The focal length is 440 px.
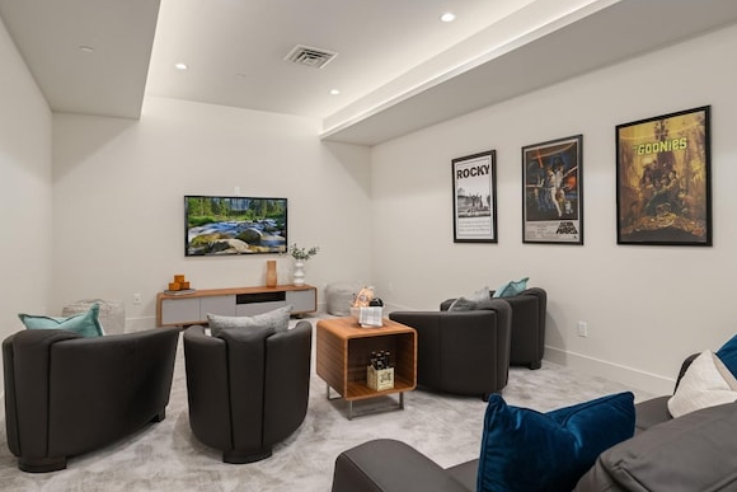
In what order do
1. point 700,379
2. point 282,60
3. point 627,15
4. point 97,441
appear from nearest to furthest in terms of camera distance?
point 700,379 < point 97,441 < point 627,15 < point 282,60

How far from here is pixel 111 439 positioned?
2420 mm

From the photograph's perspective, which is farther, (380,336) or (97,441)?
(380,336)

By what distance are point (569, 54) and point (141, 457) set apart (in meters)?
4.11

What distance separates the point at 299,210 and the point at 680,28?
496 centimetres

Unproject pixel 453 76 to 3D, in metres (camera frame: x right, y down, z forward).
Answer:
(0.79, -1.58, 4.19)

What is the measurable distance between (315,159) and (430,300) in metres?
2.80

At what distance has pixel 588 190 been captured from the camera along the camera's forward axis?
3.91m

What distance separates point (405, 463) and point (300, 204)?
587 cm

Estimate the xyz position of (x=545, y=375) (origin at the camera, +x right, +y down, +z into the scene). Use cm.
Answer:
(154, 113, 384)

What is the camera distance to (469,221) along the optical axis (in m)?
5.26

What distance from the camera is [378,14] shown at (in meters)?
3.73

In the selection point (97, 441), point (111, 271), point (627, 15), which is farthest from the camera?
point (111, 271)

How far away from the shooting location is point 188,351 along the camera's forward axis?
243 cm

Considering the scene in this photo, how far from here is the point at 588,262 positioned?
392 cm

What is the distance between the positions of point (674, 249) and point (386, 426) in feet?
8.20

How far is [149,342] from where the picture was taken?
252 centimetres

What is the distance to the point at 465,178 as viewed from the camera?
17.4 feet

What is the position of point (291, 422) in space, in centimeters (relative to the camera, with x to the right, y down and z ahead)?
(-44, 101, 252)

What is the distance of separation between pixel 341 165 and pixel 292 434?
5030 millimetres

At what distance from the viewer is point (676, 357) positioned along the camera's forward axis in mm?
3320

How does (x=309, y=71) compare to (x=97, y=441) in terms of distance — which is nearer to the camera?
(x=97, y=441)

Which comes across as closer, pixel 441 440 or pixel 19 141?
pixel 441 440
